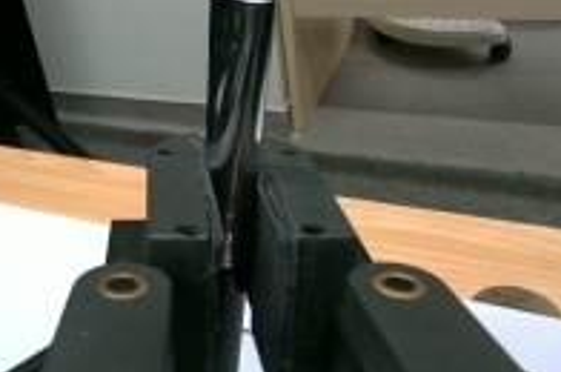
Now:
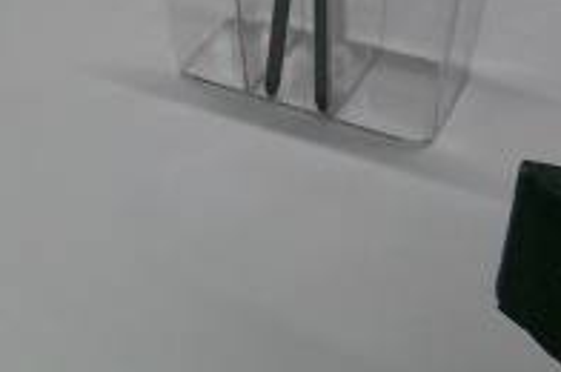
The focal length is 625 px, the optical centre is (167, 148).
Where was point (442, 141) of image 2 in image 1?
out of view
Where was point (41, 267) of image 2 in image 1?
out of view
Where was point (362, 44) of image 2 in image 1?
out of view
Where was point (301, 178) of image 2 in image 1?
out of view
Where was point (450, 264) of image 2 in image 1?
out of view
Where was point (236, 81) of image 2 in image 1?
out of view
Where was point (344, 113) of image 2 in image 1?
out of view
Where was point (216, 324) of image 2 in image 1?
out of view
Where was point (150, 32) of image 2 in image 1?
out of view
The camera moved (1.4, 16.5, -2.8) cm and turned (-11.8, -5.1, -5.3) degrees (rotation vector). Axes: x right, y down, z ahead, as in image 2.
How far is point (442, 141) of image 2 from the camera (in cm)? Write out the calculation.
Same point in image 1: out of view, so can't triangulate
Depth ~ 25.4 cm
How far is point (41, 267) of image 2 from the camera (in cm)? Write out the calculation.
Same point in image 1: out of view, so can't triangulate
Depth ~ 24.3 cm
